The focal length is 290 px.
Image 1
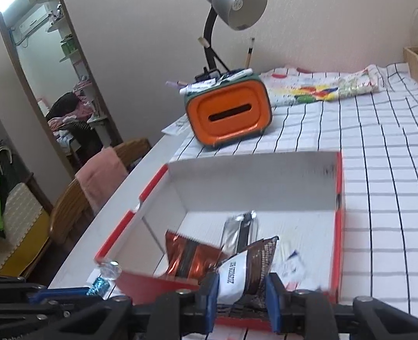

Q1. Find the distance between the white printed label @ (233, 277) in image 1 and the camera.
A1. 125 millimetres.

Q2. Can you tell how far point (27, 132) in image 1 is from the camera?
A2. 1860 millimetres.

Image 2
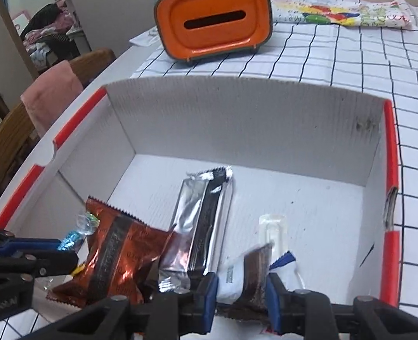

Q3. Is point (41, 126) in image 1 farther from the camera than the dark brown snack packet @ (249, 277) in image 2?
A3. Yes.

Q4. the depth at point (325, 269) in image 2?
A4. 216 millimetres.

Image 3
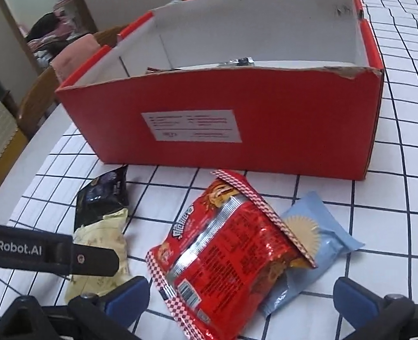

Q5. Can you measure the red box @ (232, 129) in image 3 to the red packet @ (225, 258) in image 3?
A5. 98 millimetres.

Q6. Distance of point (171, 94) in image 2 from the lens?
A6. 277 millimetres.

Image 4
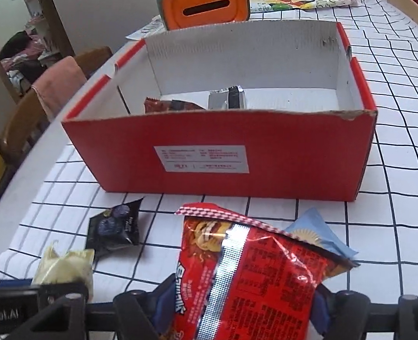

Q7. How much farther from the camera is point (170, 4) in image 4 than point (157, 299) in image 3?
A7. 342 millimetres.

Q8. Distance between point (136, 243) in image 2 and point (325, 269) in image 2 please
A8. 156 millimetres.

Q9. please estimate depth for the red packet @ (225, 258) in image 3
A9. 169 millimetres.

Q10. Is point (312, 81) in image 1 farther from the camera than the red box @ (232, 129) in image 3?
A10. Yes.

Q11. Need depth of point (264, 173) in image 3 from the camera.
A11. 253 millimetres.

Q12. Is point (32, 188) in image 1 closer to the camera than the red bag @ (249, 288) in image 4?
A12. No.

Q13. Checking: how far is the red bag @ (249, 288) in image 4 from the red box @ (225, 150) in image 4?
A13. 138 millimetres.

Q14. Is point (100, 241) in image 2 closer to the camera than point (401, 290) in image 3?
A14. No.

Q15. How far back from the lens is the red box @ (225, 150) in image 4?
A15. 237 millimetres.

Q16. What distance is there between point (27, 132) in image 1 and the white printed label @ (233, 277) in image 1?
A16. 2249 millimetres.

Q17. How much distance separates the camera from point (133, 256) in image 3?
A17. 234 millimetres.

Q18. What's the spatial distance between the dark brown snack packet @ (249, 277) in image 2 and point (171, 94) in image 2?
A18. 204 millimetres.

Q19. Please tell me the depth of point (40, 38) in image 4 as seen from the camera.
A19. 2779 millimetres.

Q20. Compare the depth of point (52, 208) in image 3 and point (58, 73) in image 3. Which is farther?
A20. Point (58, 73) in image 3.

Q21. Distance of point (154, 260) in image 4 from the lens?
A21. 259 millimetres.

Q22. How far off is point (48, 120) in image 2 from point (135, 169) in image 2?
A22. 446 millimetres.

